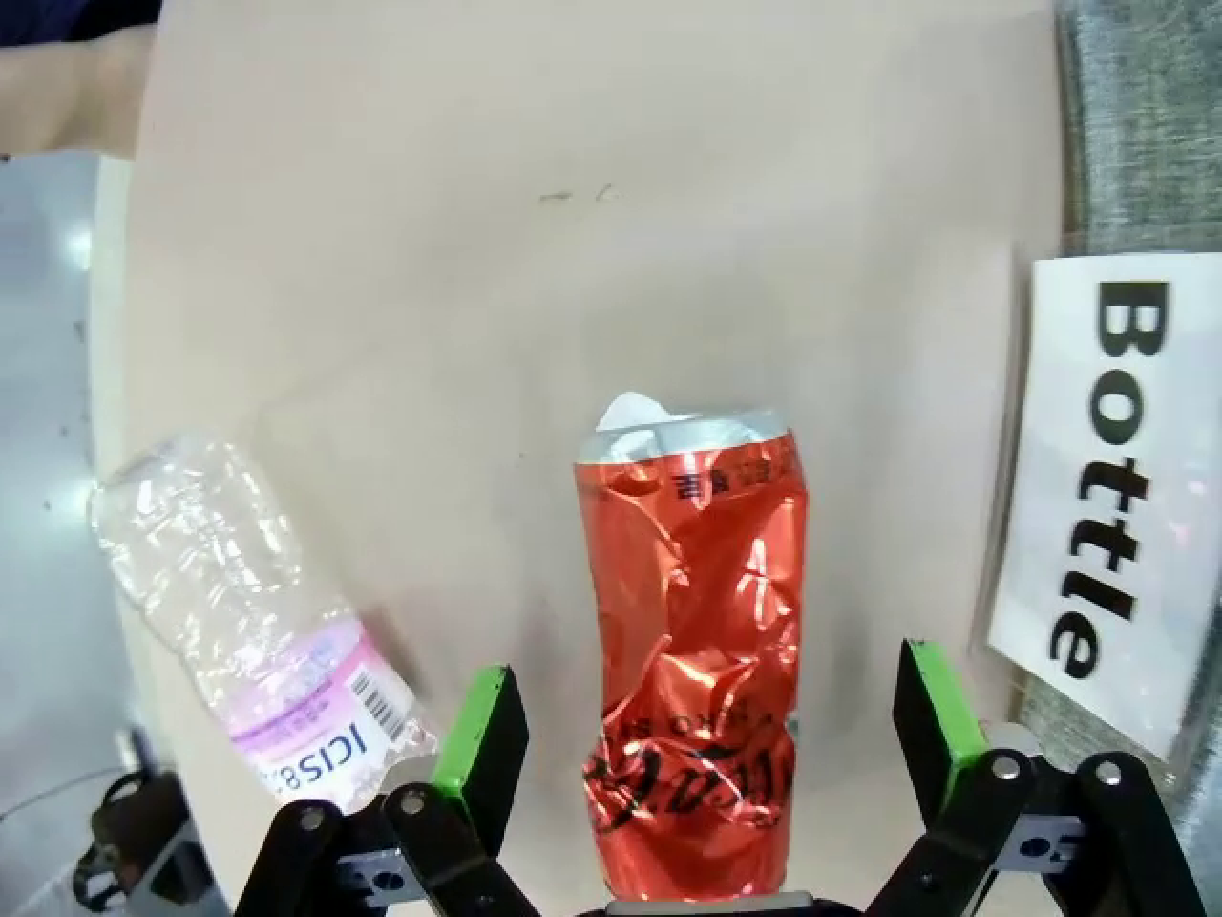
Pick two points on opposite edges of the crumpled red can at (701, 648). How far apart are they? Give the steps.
True size ≈ 4.7 cm
Endpoints: (600, 648), (799, 648)
Apparent size = 799 - 600 = 199 px
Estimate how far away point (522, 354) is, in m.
0.187
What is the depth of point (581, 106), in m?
0.171
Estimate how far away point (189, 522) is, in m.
0.162
